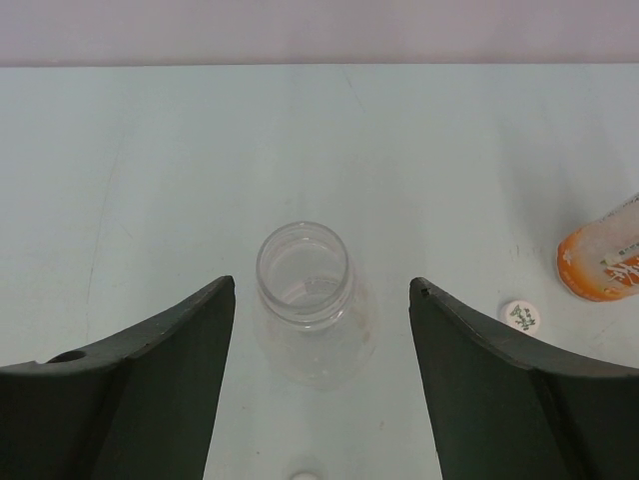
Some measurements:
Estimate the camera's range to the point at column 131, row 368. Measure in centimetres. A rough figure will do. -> 7 centimetres
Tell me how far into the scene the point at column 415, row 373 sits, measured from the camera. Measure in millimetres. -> 312 millimetres
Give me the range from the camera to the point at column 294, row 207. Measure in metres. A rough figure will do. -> 0.37 metres
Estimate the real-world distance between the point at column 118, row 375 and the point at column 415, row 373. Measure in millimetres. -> 281 millimetres
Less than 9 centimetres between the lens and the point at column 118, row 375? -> Yes
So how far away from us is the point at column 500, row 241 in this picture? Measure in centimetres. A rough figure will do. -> 36 centimetres
